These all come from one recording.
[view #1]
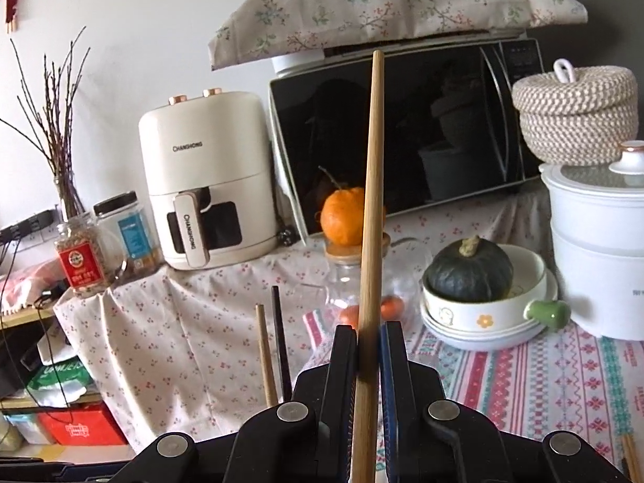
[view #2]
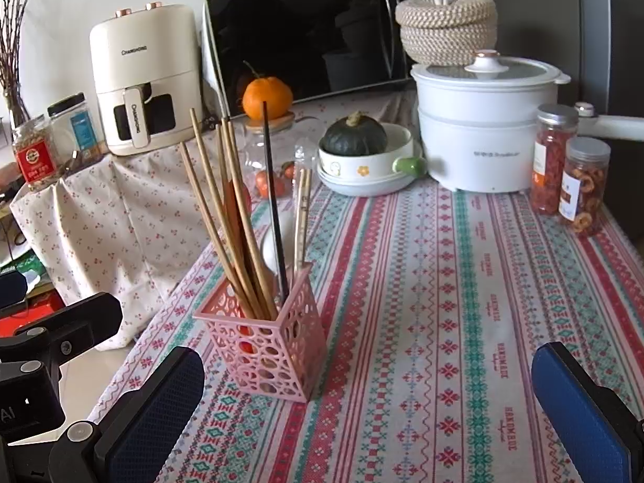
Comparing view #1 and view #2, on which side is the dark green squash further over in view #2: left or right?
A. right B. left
B
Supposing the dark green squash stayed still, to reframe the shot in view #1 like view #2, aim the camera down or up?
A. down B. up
A
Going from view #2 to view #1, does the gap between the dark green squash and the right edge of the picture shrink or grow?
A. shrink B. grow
A
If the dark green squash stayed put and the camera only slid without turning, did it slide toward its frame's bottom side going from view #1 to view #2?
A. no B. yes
B
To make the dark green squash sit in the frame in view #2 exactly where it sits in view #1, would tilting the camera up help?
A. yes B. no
A
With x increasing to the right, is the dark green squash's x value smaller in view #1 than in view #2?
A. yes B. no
B
